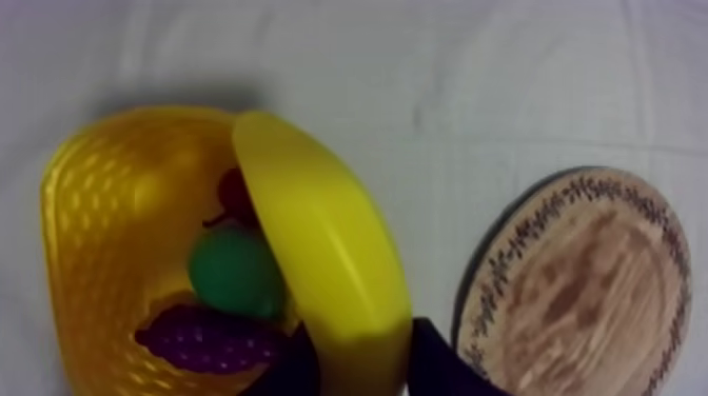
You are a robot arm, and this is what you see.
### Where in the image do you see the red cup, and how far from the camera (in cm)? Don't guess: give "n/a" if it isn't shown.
n/a

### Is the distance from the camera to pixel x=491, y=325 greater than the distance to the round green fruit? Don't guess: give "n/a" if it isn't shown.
Yes.

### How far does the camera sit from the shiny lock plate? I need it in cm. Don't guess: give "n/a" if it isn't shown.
n/a

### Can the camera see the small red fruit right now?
Yes.

